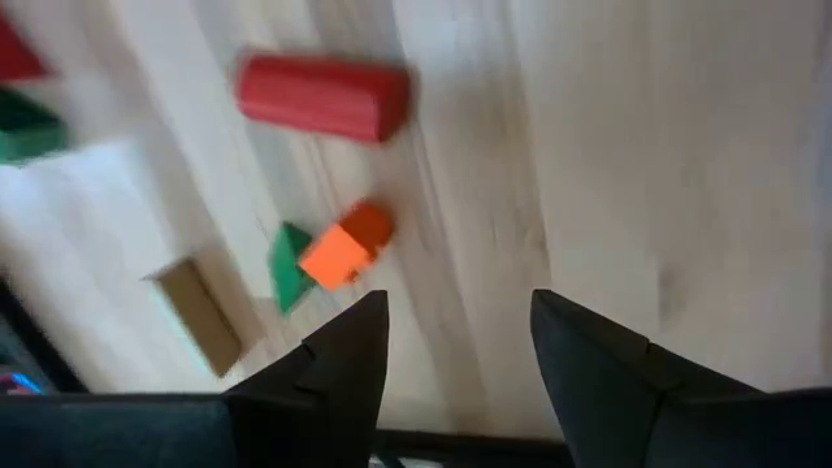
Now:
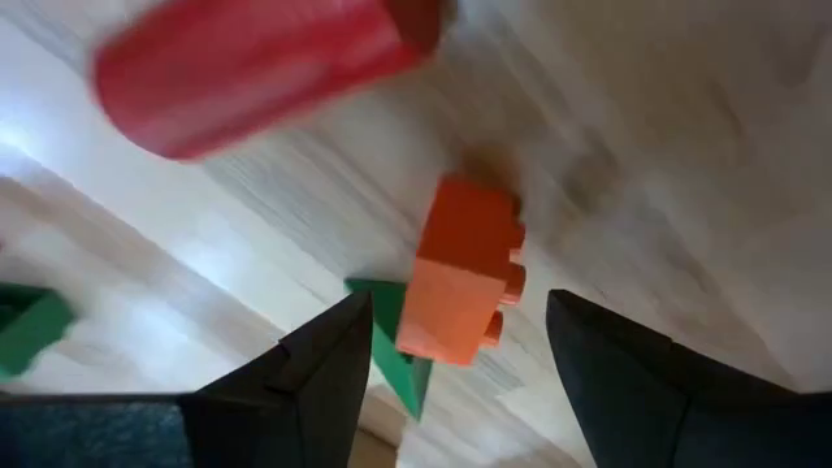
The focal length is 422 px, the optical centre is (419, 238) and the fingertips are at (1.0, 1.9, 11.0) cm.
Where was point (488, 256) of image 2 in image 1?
[365, 240]
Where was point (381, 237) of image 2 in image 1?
[317, 206]
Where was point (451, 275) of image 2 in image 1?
[348, 240]
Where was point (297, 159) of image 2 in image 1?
[300, 147]
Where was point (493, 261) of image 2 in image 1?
[369, 244]
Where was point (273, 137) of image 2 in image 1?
[297, 132]
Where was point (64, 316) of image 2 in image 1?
[60, 141]
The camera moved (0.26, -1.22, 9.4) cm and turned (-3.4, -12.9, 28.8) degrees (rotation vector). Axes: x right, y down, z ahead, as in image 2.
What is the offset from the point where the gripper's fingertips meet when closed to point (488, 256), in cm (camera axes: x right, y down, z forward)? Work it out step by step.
In image 1: (365, 240)
Lens distortion: small
Corrected for the turn = (365, 240) rotated by (3.4, 12.9, -28.8) degrees = (458, 218)
Shift in y = 218 − 256 = -38 px
Pixels from centre = 218 − 238 = -20 px
Depth = (focal length × move down − pixels from centre × move ahead) / shift = (422 × (-1.22) − (-20) × 9.4) / (-38) = (-514.84 − (-188)) / (-38) = -326.84 / (-38) = 8.6 cm
Right of the camera = (x − centre x) × depth / focal length = (488 − 419) × 8.6 / 422 = 1.4 cm
Down from the camera = (y − centre y) × depth / focal length = (256 − 238) × 8.6 / 422 = 0.4 cm
Offset = (right, down, depth) − fingertips = (1.4, 0.4, 8.6) − (1.0, 1.9, 11.0) = (0.4, -1.5, -2.4) cm
Between the fingers? no
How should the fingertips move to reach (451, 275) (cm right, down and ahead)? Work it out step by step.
In image 1: (348, 240)
Lens distortion: small
Corrected for the turn = (348, 240) rotated by (3.4, 12.9, -28.8) degrees = (443, 226)
Shift in y = 226 − 275 = -49 px
Pixels from centre = 226 − 238 = -12 px
Depth = (focal length × move down − pixels from centre × move ahead) / shift = (422 × (-1.22) − (-12) × 9.4) / (-49) = (-514.84 − (-112.8)) / (-49) = -402.04 / (-49) = 8.2 cm
Right of the camera = (x − centre x) × depth / focal length = (451 − 419) × 8.2 / 422 = 0.6 cm
Down from the camera = (y − centre y) × depth / focal length = (275 − 238) × 8.2 / 422 = 0.7 cm
Offset = (right, down, depth) − fingertips = (0.6, 0.7, 8.2) − (1.0, 1.9, 11.0) = (-0.4, -1.2, -2.8) cm
Between the fingers? no
